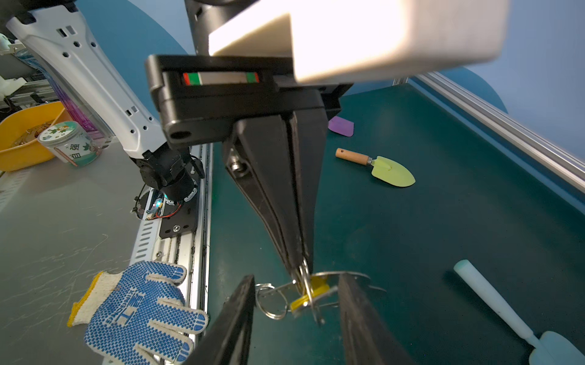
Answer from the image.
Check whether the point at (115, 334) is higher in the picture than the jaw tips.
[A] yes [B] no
B
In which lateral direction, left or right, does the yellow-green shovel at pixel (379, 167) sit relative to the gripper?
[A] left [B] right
B
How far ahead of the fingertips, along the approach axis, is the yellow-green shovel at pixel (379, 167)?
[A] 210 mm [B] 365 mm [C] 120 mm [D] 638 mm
B
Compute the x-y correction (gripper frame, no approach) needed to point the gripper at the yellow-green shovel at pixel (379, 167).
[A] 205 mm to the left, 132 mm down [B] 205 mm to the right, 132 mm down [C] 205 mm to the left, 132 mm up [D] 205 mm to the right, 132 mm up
B
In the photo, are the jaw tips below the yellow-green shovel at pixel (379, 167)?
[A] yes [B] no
A
